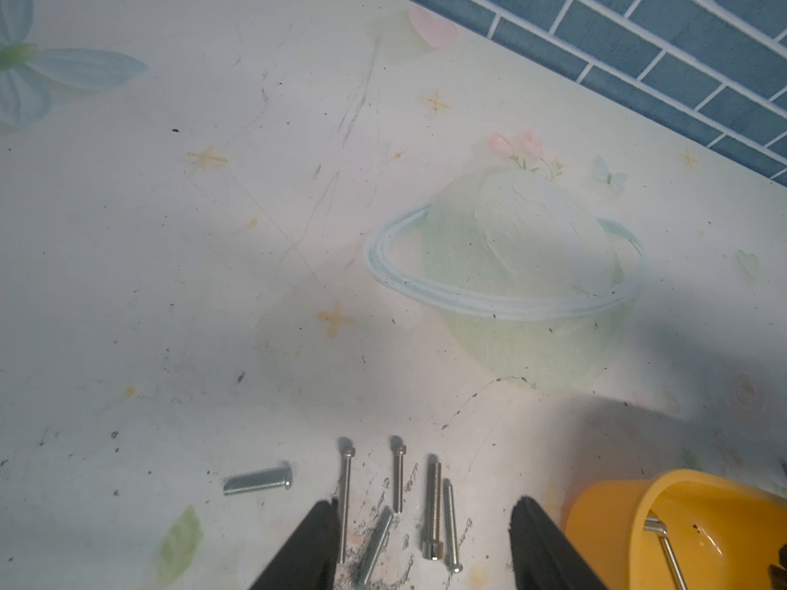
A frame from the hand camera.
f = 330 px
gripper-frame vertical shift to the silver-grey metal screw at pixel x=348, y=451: down by 6.4 cm
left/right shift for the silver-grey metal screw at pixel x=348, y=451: left by 4.4 cm
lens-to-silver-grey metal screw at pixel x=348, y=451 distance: 19.1 cm
